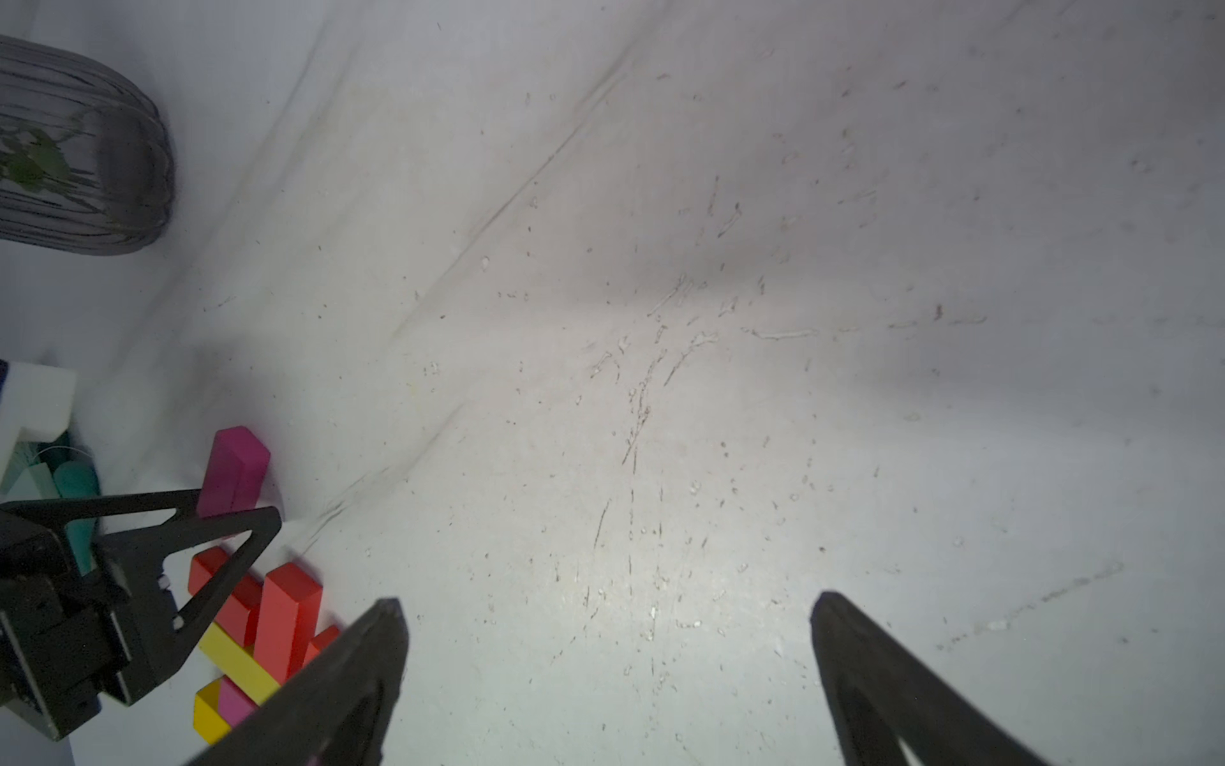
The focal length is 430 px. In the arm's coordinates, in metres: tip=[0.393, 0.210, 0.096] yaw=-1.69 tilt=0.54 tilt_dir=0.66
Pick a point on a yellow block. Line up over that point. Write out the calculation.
Yellow block: pixel (231, 658)
Where the gripper would land: (685, 496)
Offset right in the image ≈ -0.284 m
Offset up in the image ≈ -0.136 m
Image right, in the arm's axes = (cos(yaw), sin(yaw)) = (cos(-1.69), sin(-1.69)) = (-0.119, -0.993)
Image up, in the arm's axes = (-sin(yaw), cos(yaw)) = (0.993, -0.119)
Move = offset right × image right + offset up × image up = -0.284 × (-0.119, -0.993) + (-0.136) × (0.993, -0.119) = (-0.101, 0.298) m
New position = tip + move = (0.393, 0.210) + (-0.101, 0.298) = (0.292, 0.508) m
Distance to move = √((-0.101)² + 0.298²) = 0.315 m
Already lined up (within 0.02 m)? 0.315 ≥ 0.02, so no
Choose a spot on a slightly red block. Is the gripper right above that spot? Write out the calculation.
Slightly red block: pixel (291, 602)
Where the gripper would land: (685, 496)
Offset right in the image ≈ -0.219 m
Offset up in the image ≈ -0.084 m
Image right, in the arm's axes = (cos(yaw), sin(yaw)) = (cos(-1.69), sin(-1.69)) = (-0.119, -0.993)
Image up, in the arm's axes = (-sin(yaw), cos(yaw)) = (0.993, -0.119)
Move = offset right × image right + offset up × image up = -0.219 × (-0.119, -0.993) + (-0.084) × (0.993, -0.119) = (-0.057, 0.227) m
New position = tip + move = (0.393, 0.210) + (-0.057, 0.227) = (0.336, 0.437) m
Distance to move = √((-0.057)² + 0.227²) = 0.234 m
Lined up (within 0.02 m)? 0.234 ≥ 0.02, so no
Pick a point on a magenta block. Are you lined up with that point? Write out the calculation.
Magenta block: pixel (240, 456)
Where the gripper would land: (685, 496)
Offset right in the image ≈ -0.257 m
Offset up in the image ≈ -0.009 m (as if seen from straight overhead; perspective puts the point's pixel above the landing spot)
Image right, in the arm's axes = (cos(yaw), sin(yaw)) = (cos(-1.69), sin(-1.69)) = (-0.119, -0.993)
Image up, in the arm's axes = (-sin(yaw), cos(yaw)) = (0.993, -0.119)
Move = offset right × image right + offset up × image up = -0.257 × (-0.119, -0.993) + (-0.009) × (0.993, -0.119) = (0.022, 0.256) m
New position = tip + move = (0.393, 0.210) + (0.022, 0.256) = (0.415, 0.466) m
Distance to move = √(0.022² + 0.256²) = 0.257 m
Lined up (within 0.02 m)? 0.257 ≥ 0.02, so no
